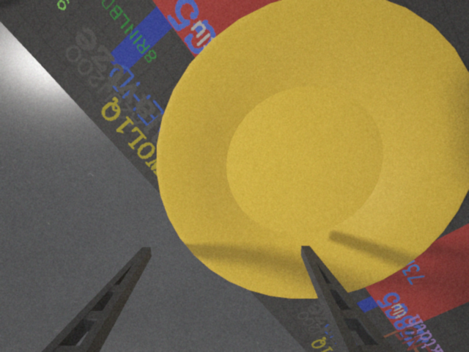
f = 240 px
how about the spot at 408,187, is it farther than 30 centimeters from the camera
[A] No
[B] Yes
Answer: [A]
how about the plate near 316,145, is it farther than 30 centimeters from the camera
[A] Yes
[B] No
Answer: [B]
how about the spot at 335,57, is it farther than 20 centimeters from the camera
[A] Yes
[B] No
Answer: [B]
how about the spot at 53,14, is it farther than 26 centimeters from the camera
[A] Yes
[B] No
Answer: [B]
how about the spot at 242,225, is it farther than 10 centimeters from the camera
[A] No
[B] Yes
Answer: [B]
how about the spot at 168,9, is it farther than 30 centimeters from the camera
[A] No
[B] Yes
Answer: [A]
